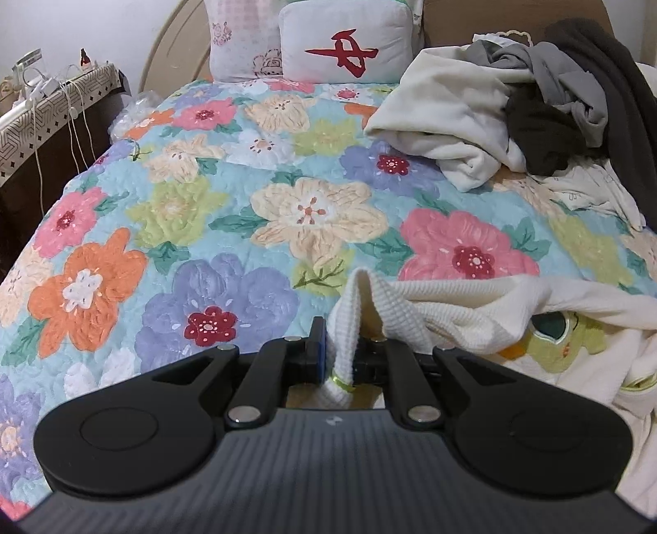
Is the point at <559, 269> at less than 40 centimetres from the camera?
Yep
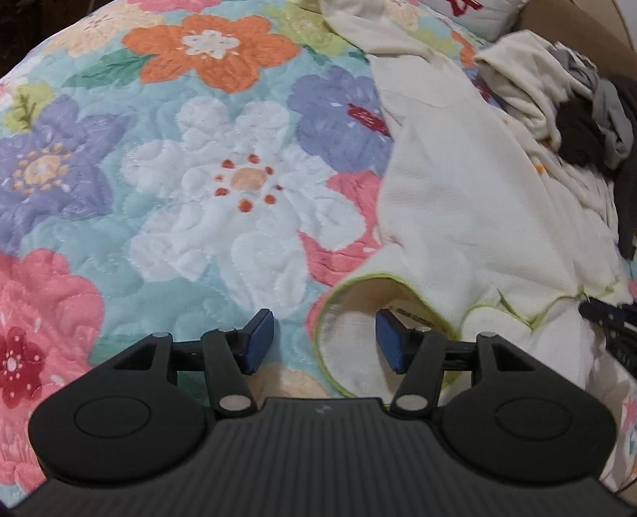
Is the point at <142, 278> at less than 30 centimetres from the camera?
Yep
